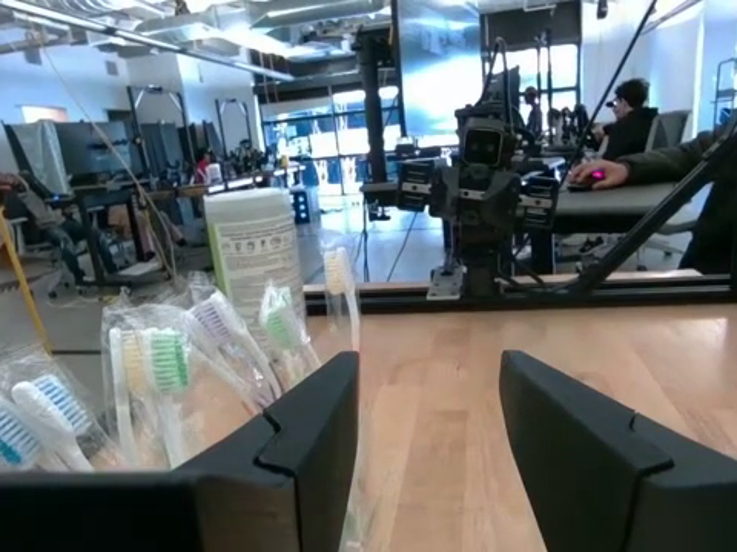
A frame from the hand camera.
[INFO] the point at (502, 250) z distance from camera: 0.73 metres.
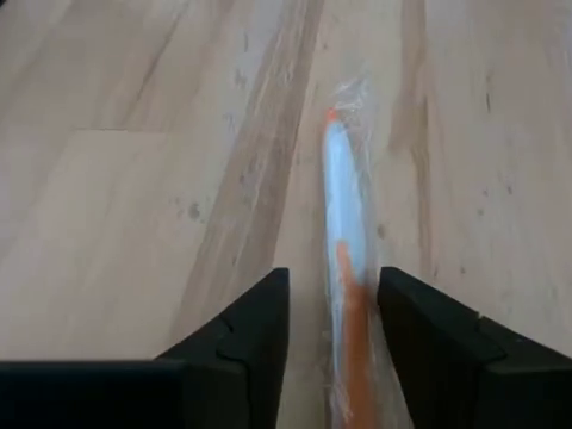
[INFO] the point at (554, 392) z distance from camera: 0.04 metres.
